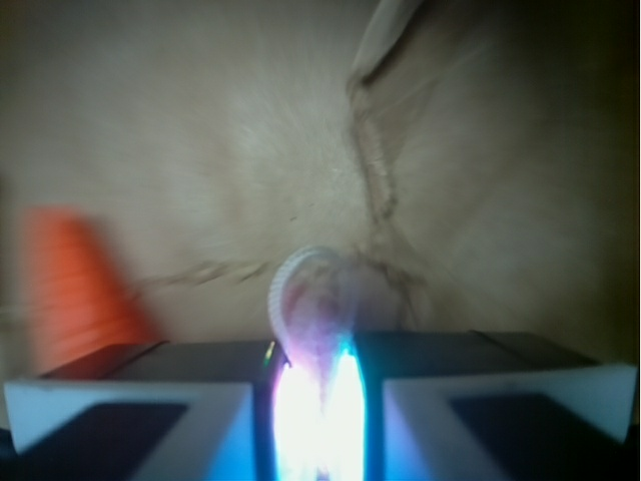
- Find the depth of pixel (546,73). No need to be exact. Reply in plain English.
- Roughly 82 mm.
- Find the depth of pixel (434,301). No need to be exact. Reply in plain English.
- Roughly 88 mm.
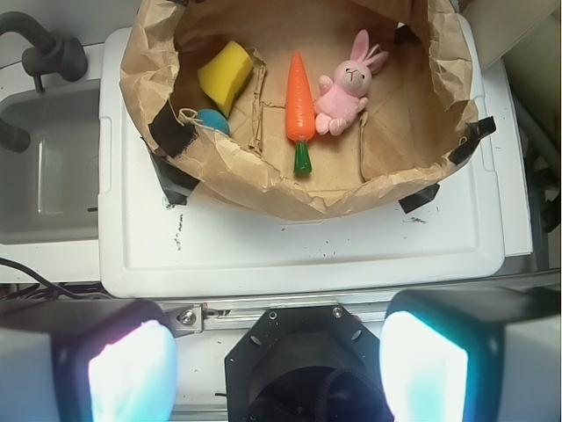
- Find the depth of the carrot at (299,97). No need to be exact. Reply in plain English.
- Roughly 279 mm.
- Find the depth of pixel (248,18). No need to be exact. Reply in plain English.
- Roughly 288 mm.
